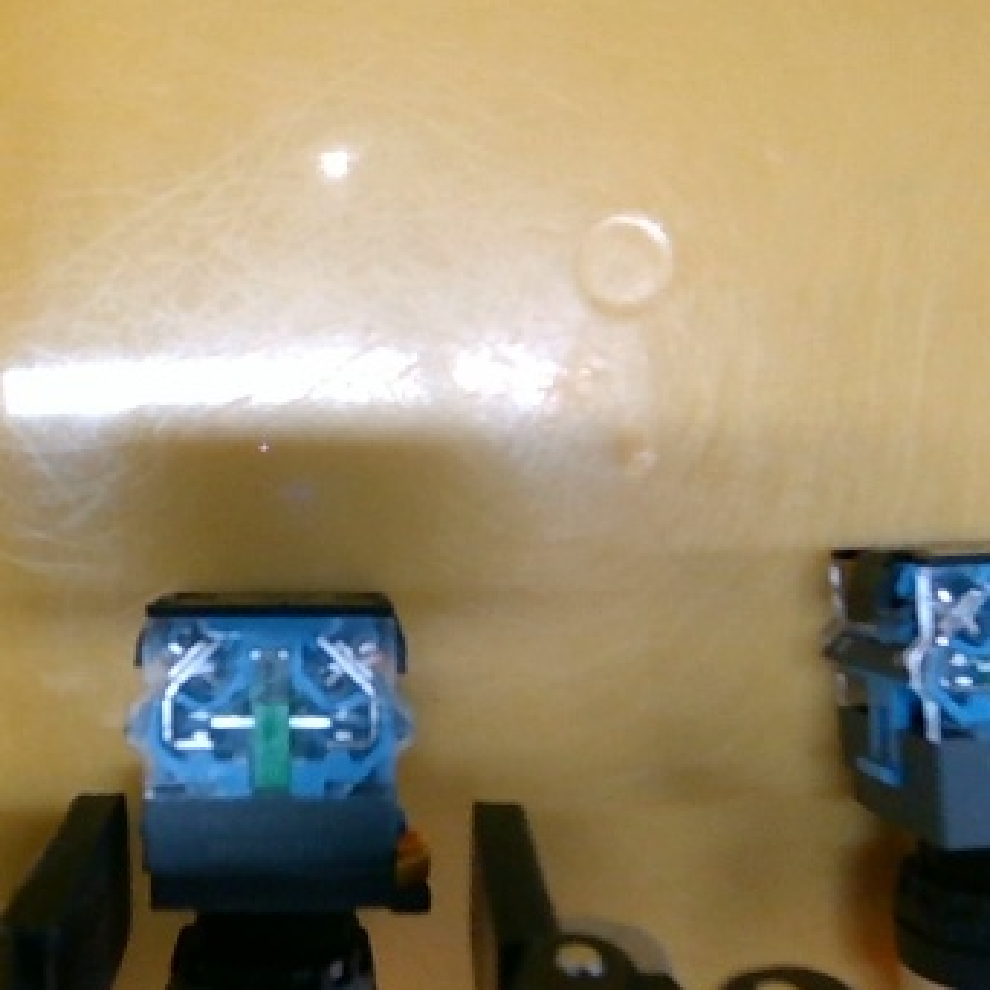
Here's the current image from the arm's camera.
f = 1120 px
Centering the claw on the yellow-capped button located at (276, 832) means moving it 0.2cm left and 1.4cm up.
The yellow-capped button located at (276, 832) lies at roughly 14.3cm from the camera.
